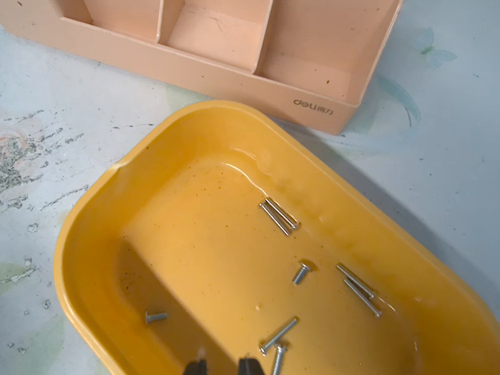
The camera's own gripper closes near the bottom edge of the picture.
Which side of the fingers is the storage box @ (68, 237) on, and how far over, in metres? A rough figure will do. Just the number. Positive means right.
-0.09

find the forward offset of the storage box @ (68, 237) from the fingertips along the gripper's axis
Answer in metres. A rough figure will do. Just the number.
0.10

